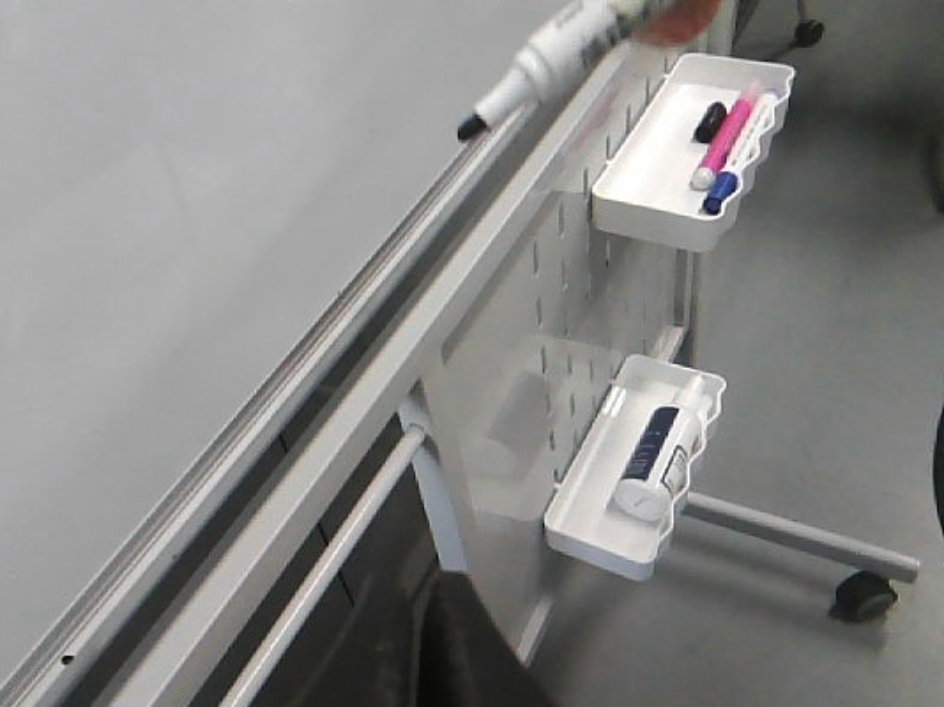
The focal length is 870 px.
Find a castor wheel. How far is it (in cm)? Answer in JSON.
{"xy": [861, 598], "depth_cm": 103.1}
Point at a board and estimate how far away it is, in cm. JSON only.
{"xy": [64, 266], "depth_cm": 21.1}
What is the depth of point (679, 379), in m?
0.734
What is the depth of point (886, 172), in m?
1.619
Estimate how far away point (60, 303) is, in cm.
21.2
